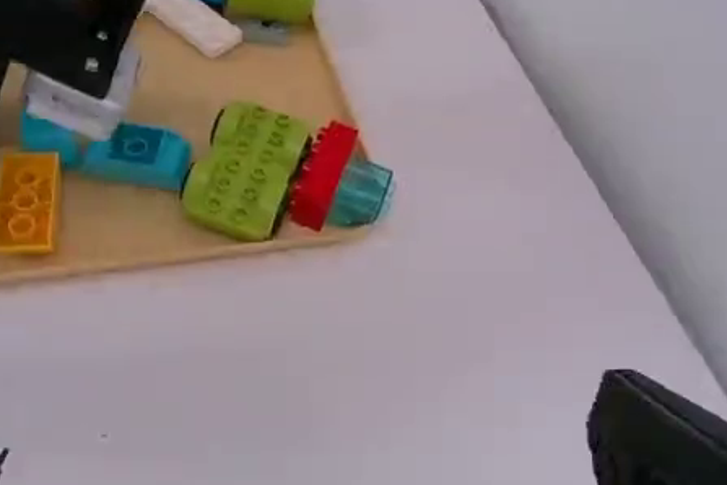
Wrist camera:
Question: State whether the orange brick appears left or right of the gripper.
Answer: left

